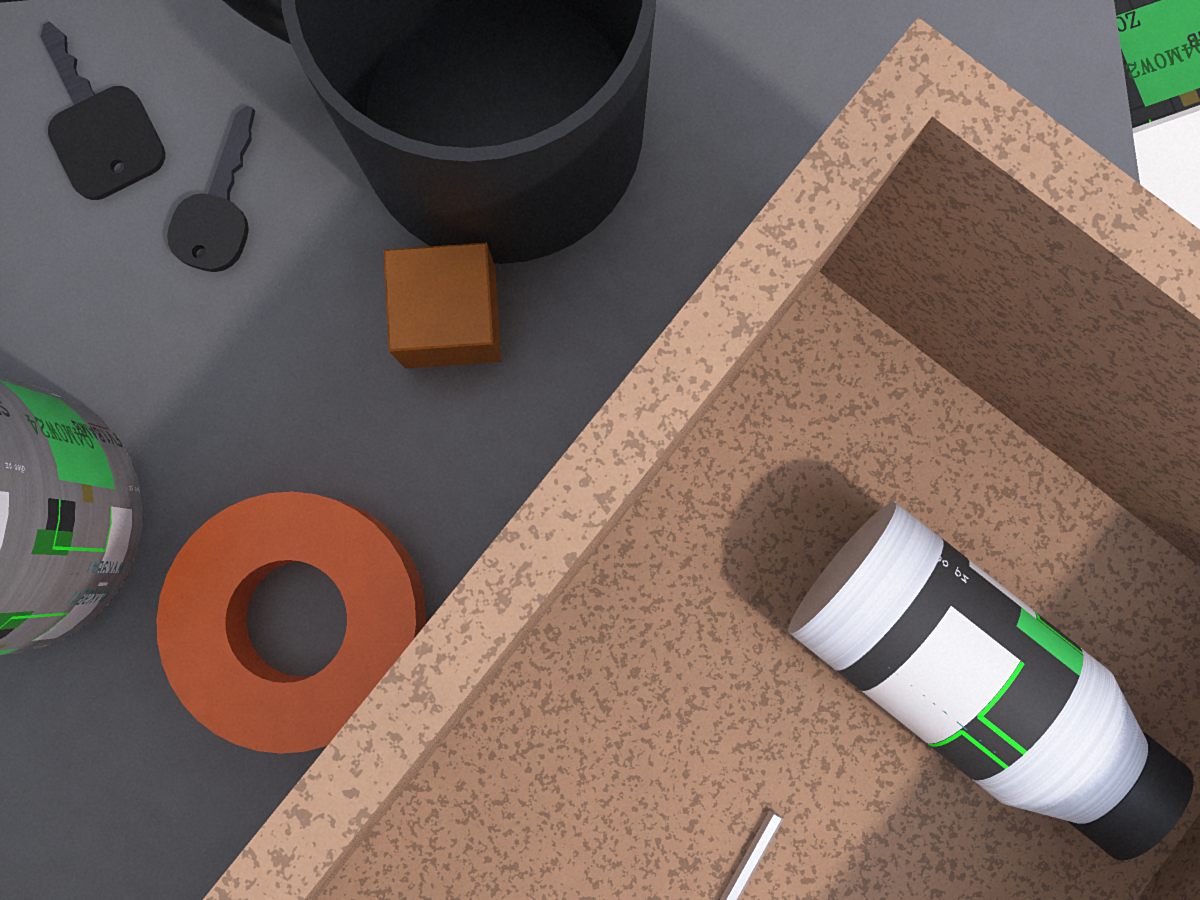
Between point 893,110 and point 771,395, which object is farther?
point 771,395

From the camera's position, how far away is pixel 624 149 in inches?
12.13

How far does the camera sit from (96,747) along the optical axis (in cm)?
33.2

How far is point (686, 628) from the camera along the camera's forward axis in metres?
0.33

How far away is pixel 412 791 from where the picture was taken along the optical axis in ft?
1.07

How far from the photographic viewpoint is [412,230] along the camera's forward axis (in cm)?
34.0

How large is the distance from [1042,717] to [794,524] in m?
0.08

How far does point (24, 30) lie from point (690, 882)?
1.013 feet

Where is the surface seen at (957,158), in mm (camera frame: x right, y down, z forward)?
(69, -56, 233)

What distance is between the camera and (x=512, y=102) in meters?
0.35

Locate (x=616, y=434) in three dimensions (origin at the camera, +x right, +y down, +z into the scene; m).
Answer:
(0.003, -0.003, 0.220)

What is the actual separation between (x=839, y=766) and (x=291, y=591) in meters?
0.16

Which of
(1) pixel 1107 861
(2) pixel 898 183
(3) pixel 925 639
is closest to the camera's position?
(2) pixel 898 183

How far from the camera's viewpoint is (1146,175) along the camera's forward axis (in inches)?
13.79

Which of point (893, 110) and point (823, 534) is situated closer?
point (893, 110)

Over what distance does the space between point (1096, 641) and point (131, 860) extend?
27.1 centimetres

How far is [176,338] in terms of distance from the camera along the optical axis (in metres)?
0.34
